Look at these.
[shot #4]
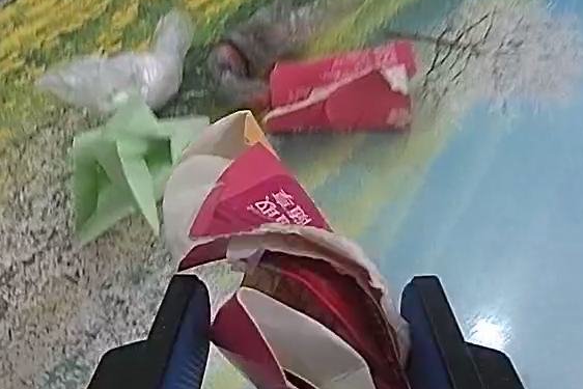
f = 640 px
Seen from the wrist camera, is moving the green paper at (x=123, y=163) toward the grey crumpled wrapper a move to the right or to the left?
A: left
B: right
B: right
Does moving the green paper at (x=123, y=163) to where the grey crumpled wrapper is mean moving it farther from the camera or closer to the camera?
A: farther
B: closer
A: farther
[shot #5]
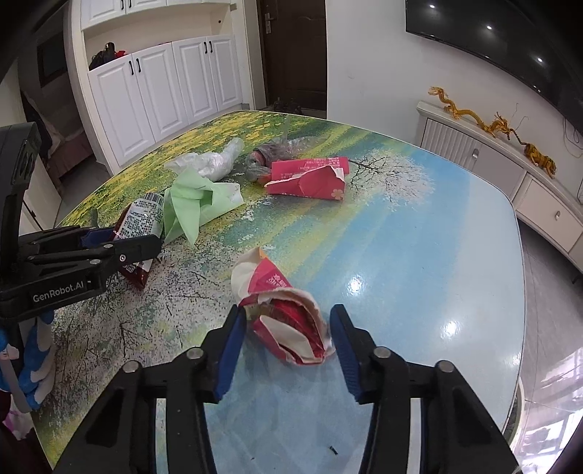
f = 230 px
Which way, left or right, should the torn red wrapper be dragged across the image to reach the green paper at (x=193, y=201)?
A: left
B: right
A: left
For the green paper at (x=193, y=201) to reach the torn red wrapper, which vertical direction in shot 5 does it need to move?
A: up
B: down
B: down
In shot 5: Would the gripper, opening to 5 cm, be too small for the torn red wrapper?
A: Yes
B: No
B: No
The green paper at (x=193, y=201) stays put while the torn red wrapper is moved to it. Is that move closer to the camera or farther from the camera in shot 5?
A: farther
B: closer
A: farther
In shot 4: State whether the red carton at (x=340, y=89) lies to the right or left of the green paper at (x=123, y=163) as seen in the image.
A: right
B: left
A: right
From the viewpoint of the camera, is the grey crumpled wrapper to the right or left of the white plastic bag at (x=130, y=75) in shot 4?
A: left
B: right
B: right
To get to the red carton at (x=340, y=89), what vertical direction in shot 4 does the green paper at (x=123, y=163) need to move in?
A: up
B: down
A: up
